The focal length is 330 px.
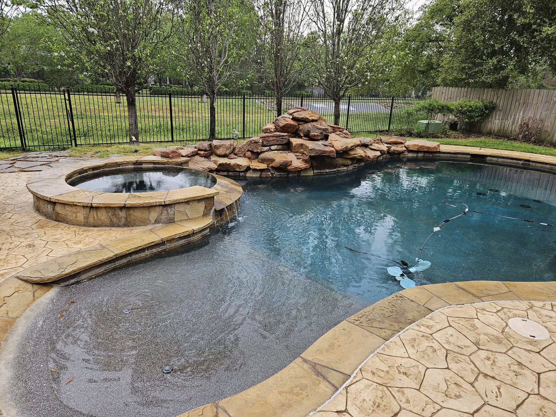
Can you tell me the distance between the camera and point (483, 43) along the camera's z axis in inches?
505

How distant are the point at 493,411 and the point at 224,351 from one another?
1.84m

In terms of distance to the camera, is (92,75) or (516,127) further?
(516,127)

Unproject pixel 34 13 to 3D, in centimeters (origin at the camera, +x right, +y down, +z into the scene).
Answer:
(-550, -439, 748)

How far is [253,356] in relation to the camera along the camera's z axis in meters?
2.64

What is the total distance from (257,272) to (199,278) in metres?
0.66

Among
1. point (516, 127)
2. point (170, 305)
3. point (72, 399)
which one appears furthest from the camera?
point (516, 127)

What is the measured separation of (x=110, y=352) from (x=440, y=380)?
2.41m

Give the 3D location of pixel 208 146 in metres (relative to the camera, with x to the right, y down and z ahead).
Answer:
(-1.72, -1.54, 8.22)

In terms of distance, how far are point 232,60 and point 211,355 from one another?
9494mm

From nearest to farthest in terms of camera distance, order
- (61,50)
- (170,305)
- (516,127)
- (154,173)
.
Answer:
(170,305) → (154,173) → (61,50) → (516,127)

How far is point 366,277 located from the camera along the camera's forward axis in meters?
3.95

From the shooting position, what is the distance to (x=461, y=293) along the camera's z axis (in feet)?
10.4

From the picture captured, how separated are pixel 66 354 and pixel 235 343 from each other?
1292mm

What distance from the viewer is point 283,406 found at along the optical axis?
197 cm

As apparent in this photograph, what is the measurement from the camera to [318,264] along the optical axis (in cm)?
423

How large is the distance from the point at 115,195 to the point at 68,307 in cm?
190

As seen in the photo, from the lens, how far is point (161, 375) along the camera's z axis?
2.41m

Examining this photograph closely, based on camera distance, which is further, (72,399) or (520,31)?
(520,31)

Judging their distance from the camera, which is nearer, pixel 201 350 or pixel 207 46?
pixel 201 350

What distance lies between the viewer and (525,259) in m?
4.50

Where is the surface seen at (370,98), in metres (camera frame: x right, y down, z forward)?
(3.92, -4.67, 14.12)

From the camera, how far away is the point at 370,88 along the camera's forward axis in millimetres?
20875
